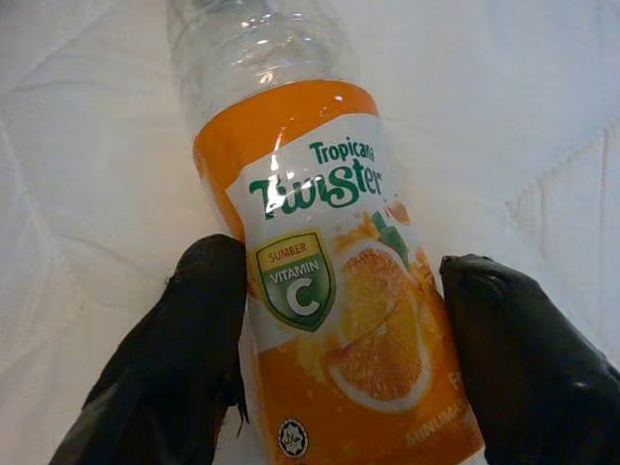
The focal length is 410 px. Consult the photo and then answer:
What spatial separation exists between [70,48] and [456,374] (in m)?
0.148

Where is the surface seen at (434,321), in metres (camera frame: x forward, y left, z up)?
(0.086, -0.026, -0.019)

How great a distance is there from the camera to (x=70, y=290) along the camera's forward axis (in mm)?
115

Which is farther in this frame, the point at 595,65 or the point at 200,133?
the point at 595,65

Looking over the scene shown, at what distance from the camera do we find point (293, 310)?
0.284 feet

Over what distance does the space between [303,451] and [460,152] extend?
0.298ft

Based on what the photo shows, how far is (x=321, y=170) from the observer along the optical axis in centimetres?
9.3

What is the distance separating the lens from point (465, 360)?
0.270 feet

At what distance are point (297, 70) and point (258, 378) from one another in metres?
0.073

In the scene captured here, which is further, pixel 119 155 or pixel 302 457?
pixel 119 155

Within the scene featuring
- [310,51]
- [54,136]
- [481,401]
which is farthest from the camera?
[54,136]

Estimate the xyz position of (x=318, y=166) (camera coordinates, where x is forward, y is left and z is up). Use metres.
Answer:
(0.093, -0.002, 0.015)

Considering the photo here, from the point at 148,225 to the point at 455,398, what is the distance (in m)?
0.088

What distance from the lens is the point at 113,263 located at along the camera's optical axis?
0.116 m

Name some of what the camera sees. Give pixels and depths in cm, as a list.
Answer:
- Tropicana Twister orange bottle (330, 285): 8.6 cm

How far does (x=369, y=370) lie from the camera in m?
0.081

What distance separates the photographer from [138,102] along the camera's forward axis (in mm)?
123

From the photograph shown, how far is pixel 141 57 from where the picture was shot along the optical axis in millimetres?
126
